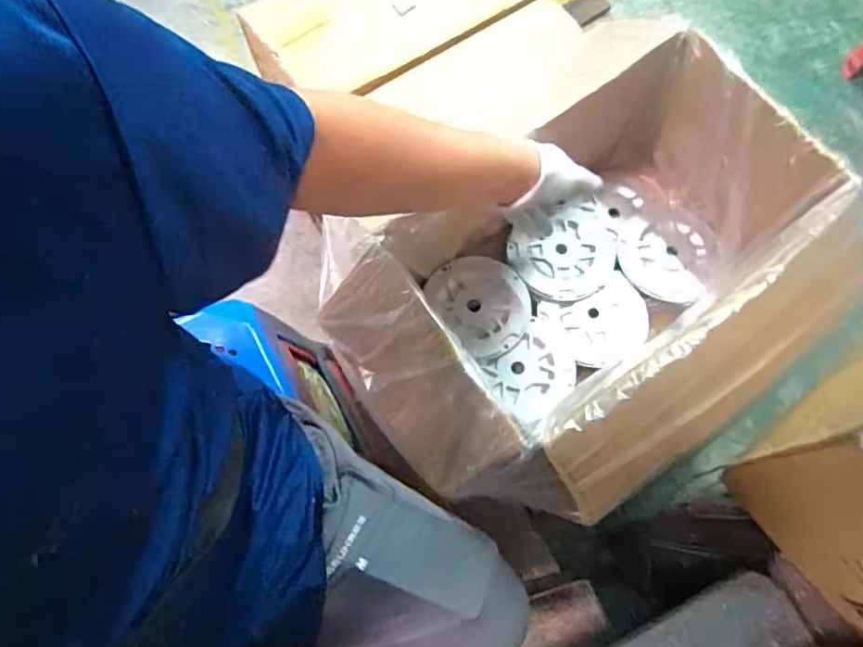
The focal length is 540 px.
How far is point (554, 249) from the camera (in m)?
0.706
